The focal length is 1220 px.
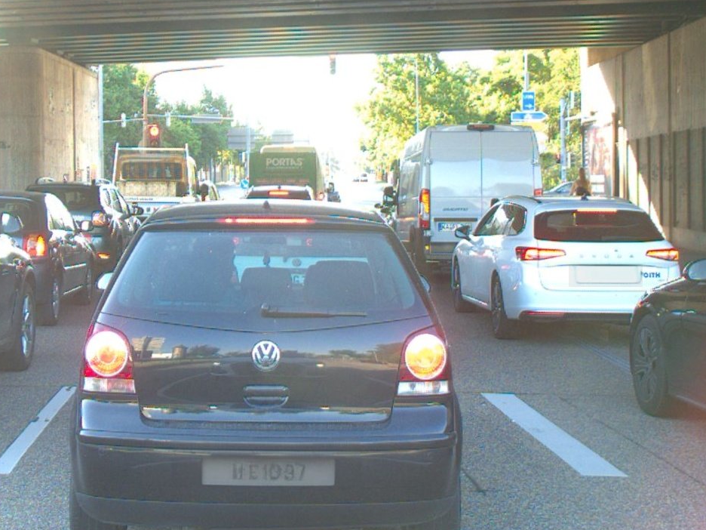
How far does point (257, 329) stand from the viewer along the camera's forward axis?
15.3ft

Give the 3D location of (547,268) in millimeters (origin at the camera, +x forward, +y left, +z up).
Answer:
(12441, -1941, -25)

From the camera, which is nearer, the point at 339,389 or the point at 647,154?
the point at 339,389

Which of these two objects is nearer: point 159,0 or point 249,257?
point 249,257

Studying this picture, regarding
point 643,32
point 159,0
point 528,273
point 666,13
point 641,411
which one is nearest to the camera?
point 641,411

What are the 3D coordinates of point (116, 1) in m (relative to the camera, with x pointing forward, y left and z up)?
(24.35, 4.82, 5.11)

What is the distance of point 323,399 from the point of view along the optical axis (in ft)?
15.4

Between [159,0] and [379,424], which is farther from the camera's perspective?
[159,0]

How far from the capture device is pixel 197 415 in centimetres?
465

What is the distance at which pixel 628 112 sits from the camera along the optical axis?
31.8 metres

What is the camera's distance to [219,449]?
4.57 m

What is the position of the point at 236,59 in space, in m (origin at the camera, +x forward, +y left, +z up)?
(36.67, 3.54, 5.95)

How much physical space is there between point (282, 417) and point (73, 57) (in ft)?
105

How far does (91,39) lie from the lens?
1223 inches

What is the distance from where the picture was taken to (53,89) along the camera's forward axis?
3139 centimetres

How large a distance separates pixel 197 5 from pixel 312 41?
7556 mm

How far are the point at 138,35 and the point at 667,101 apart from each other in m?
13.0

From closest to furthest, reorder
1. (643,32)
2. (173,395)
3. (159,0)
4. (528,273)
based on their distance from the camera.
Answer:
(173,395)
(528,273)
(159,0)
(643,32)

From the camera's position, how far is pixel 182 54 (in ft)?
115

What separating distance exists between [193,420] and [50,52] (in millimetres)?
30161

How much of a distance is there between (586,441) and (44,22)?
22.2 metres

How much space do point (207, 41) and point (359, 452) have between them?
28.9 metres

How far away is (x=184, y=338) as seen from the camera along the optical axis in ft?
15.2
